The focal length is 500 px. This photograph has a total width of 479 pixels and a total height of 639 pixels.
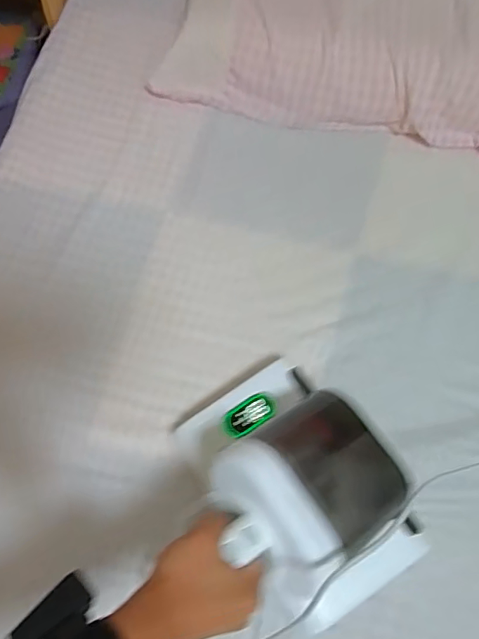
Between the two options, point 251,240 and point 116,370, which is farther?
point 251,240

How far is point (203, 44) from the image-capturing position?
75.5 centimetres

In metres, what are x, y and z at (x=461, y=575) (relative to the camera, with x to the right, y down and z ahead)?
(0.260, 0.309, 0.635)

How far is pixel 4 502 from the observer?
0.570 m

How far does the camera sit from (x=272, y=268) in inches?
28.48

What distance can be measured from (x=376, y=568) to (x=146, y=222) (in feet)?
1.739

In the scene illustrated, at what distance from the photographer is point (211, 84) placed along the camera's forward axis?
30.74 inches

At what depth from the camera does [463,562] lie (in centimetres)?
64.0

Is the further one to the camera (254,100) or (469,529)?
(254,100)

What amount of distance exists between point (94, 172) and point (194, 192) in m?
0.155

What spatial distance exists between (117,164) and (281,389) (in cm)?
42.3

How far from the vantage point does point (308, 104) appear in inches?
30.40

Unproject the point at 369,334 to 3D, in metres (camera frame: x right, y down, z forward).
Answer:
(0.170, 0.022, 0.716)

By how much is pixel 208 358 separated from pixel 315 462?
0.238 meters

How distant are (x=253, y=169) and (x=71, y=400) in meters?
0.434

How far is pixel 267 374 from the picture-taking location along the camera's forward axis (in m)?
0.627

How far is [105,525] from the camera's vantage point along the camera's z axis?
58.8 cm

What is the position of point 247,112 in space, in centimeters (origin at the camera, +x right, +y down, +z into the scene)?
(0.5, -32.3, 79.7)

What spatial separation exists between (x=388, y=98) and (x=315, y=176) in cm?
15.8

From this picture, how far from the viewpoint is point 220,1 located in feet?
2.455

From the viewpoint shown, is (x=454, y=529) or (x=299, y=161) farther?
(x=299, y=161)
